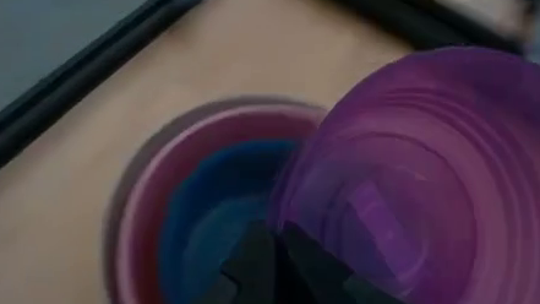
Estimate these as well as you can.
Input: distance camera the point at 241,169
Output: 7.3 in
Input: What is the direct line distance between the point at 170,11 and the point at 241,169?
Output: 7.2 in
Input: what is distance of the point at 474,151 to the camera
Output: 6.2 in
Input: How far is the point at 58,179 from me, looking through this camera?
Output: 9.0 in
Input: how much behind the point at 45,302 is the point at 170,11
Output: 4.5 in
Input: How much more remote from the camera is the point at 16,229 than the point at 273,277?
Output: 5.3 in
